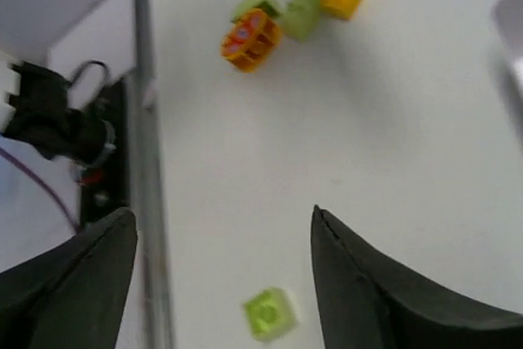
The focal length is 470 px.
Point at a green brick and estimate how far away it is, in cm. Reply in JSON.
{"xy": [271, 319], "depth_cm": 37.4}
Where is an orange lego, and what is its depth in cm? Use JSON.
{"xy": [252, 38], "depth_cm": 48.5}
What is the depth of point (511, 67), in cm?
31.4
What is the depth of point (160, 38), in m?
0.650
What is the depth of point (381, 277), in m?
0.089
